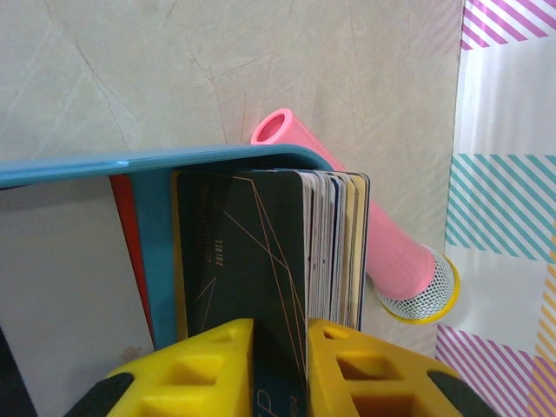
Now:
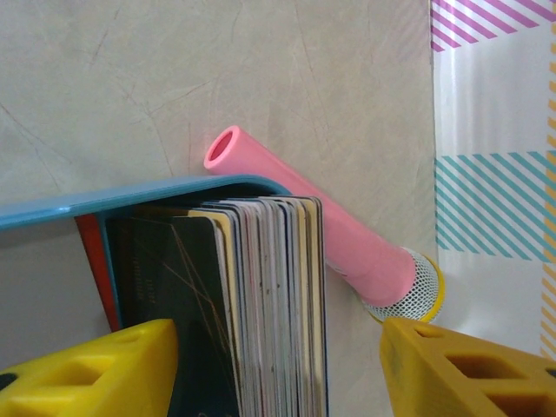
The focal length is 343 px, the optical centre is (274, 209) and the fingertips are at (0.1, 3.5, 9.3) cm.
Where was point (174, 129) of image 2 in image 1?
[231, 97]
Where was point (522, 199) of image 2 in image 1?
[534, 200]
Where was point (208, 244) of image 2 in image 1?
[291, 203]
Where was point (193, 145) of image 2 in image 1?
[247, 116]
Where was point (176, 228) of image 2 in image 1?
[256, 183]
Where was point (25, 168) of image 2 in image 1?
[98, 121]
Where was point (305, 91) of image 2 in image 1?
[348, 75]
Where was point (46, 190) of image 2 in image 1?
[114, 145]
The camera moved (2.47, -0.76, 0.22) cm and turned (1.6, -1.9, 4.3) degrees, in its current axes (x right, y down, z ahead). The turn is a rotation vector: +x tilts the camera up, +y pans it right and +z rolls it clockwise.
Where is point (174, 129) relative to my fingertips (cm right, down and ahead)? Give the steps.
Same point in image 1: (231, 97)
Lens distortion: small
Without the rotation = (231, 97) rotated by (-1.6, 1.9, -4.3) degrees = (235, 111)
Disparity in x = 235 - 174 = 61 px
Pixels from centre = 235 - 274 = -39 px
Depth = (focal length * move right - pixels from centre * move ahead) / disparity = (343 * 2.47 - (-39) * 0.22) / 61 = (847.21 - (-8.58)) / 61 = 855.79 / 61 = 14.0 cm
Right of the camera = (x - centre x) * depth / focal length = (174 - 274) * 14.0 / 343 = -4.1 cm
Down from the camera = (y - centre y) * depth / focal length = (129 - 209) * 14.0 / 343 = -3.3 cm
From the fingertips = (right, down, depth) - fingertips = (-4.1, -3.3, 14.0) - (0.1, 3.5, 9.3) = (-4.2, -6.8, 4.7) cm
Between the fingers? no
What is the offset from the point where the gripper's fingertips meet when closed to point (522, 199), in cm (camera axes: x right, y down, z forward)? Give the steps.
Same point in image 1: (534, 200)
Lens distortion: small
Without the rotation = (534, 200) rotated by (-1.6, 1.9, -4.3) degrees = (551, 189)
Disparity in x = 551 - 522 = 29 px
Pixels from centre = 551 - 274 = 277 px
Depth = (focal length * move right - pixels from centre * move ahead) / disparity = (343 * 2.47 - 277 * 0.22) / 29 = (847.21 - 60.94) / 29 = 786.27 / 29 = 27.1 cm
Right of the camera ≈ 19.9 cm
Down from the camera ≈ -0.8 cm
From the fingertips = (right, down, depth) - fingertips = (19.9, -0.8, 27.1) - (0.1, 3.5, 9.3) = (19.8, -4.3, 17.8) cm
Between the fingers? no
